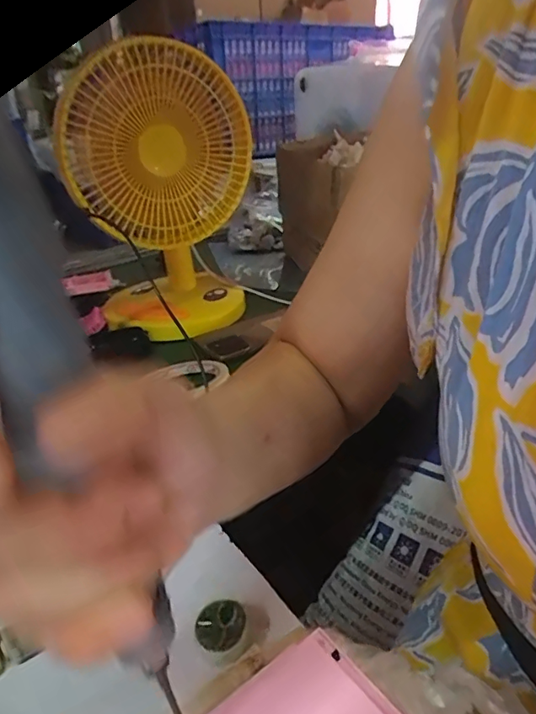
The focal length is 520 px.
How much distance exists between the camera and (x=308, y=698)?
222 millimetres

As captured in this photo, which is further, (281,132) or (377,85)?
(281,132)

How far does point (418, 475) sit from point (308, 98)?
3.187ft

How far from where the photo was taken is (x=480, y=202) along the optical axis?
0.731 feet

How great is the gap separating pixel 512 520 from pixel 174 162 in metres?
0.560

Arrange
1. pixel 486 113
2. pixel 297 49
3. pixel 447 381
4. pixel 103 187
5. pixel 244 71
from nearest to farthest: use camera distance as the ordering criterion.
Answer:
pixel 486 113 < pixel 447 381 < pixel 103 187 < pixel 244 71 < pixel 297 49

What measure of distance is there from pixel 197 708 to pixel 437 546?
2.215ft

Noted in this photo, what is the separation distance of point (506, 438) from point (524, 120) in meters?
0.126

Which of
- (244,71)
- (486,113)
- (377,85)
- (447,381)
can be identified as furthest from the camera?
(244,71)

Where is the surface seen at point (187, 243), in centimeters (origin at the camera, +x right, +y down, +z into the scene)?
(-10.1, -14.3, 65.5)

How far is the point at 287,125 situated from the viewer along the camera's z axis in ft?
6.392

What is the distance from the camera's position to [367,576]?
871mm

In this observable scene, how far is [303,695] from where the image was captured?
0.733 ft

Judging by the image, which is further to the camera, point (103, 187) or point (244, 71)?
point (244, 71)

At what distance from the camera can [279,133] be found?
1939mm

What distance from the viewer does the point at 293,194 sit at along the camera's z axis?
2.835 feet

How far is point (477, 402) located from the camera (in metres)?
0.226

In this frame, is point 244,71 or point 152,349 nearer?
point 152,349

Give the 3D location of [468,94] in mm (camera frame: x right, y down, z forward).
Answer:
(85, -111, 220)

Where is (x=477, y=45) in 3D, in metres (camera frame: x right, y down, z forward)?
(0.087, -0.129, 0.215)

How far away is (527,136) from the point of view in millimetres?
203

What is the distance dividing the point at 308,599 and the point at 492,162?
93.5 cm

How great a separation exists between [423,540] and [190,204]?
2.058 feet
